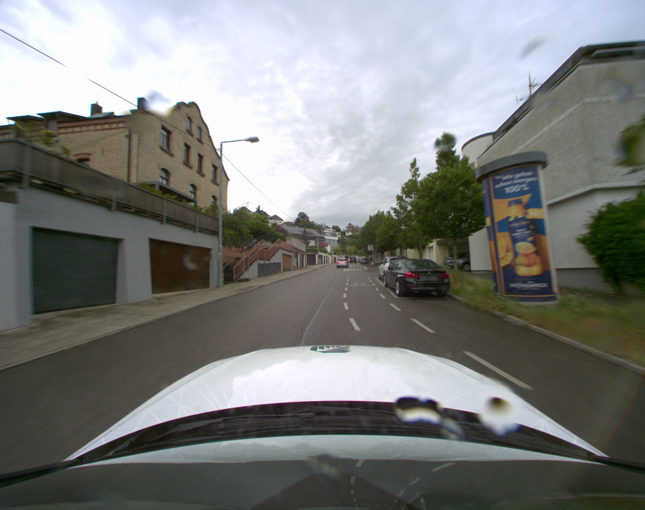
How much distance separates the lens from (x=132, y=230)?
29.5 feet

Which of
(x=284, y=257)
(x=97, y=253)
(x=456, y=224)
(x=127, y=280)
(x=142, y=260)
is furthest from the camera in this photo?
(x=284, y=257)

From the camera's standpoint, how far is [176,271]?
11.4m

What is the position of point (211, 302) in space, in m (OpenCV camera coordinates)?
(-4.39, 1.82, 9.17)

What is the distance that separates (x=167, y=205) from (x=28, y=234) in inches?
191

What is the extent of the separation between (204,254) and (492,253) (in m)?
13.3

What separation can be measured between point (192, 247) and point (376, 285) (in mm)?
9768

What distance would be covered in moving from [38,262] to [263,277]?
1334 cm

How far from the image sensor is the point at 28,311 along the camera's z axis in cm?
587

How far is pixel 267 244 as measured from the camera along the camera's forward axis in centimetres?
3250

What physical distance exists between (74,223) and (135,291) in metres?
2.79

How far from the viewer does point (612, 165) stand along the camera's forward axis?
3.69 metres

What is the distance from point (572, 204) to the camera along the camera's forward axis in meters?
8.84

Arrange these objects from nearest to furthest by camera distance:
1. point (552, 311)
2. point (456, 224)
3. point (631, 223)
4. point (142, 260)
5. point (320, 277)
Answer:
1. point (552, 311)
2. point (631, 223)
3. point (142, 260)
4. point (456, 224)
5. point (320, 277)

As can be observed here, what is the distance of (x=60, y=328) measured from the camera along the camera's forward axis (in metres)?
5.54

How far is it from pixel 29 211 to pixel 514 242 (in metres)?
12.5

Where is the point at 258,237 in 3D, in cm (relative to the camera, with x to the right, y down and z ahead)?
(-915, -214, 3231)

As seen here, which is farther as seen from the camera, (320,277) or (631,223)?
(320,277)

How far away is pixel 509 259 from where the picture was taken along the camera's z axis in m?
6.39

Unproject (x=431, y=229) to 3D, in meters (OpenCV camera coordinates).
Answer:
(4.77, -1.06, 10.98)

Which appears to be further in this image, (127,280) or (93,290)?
(127,280)

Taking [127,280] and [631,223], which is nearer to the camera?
[631,223]

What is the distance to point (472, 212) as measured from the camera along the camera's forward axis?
33.1 feet
